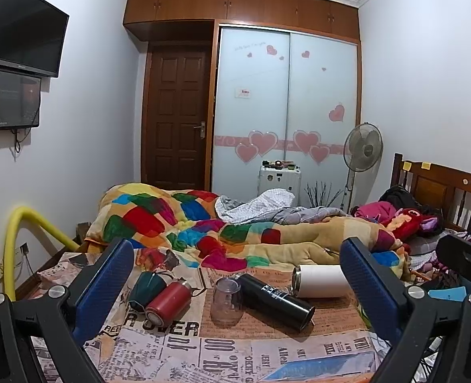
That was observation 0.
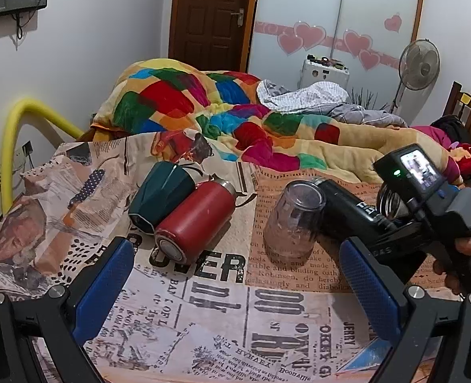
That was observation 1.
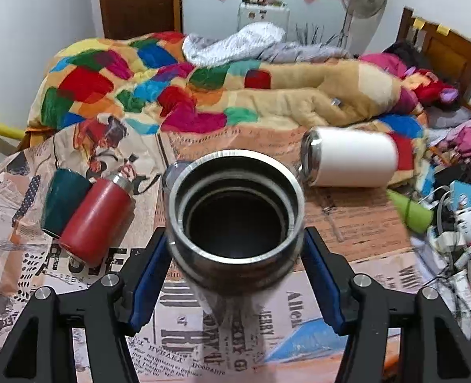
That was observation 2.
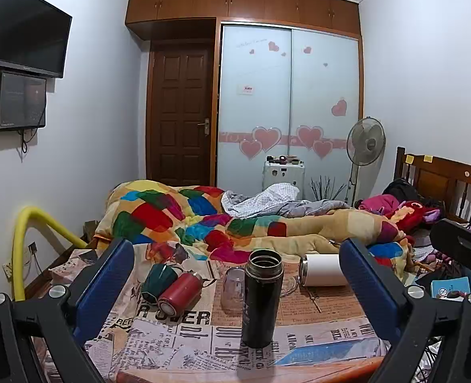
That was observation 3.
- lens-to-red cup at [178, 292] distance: 49.9 cm.
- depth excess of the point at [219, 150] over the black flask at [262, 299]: 205.3 cm.
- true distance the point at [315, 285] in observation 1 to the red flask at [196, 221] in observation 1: 16.8 cm.
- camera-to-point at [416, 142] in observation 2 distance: 57.2 cm.
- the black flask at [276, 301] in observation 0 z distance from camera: 47.9 cm.
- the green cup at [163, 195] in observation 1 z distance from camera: 30.4 cm.
